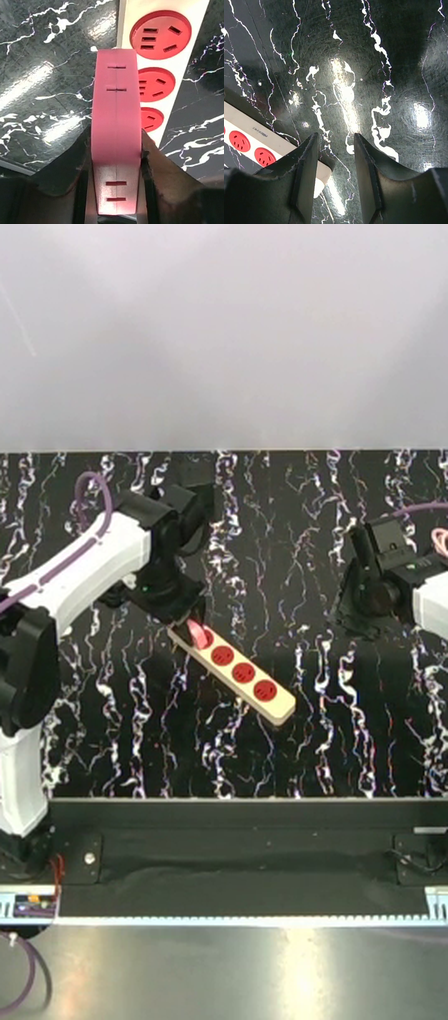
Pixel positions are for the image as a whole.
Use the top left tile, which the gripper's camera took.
**In the real world, how long is the plug @ column 116, row 112?**
About 7.0 centimetres

**Quick check: the plug @ column 116, row 112 wider than 3 centimetres? Answer yes or no.**
No

**depth from camera for the plug @ column 116, row 112**
About 10.5 centimetres

